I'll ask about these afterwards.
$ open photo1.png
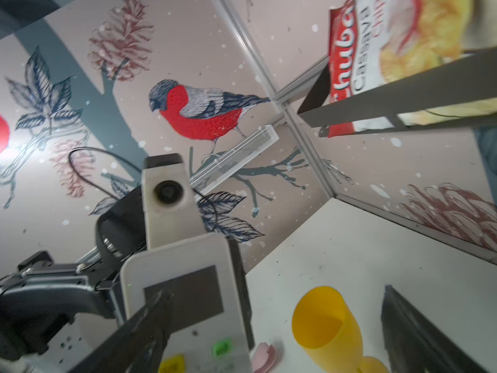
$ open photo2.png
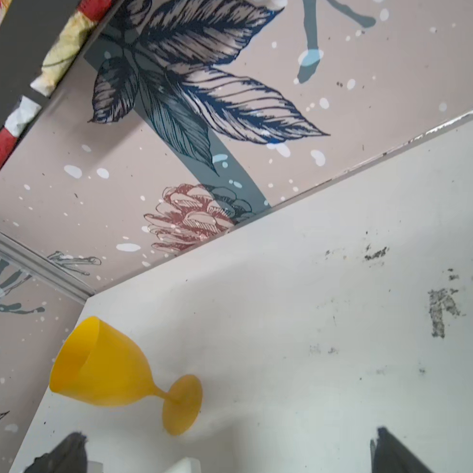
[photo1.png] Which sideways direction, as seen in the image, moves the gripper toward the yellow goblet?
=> right
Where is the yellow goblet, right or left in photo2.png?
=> left
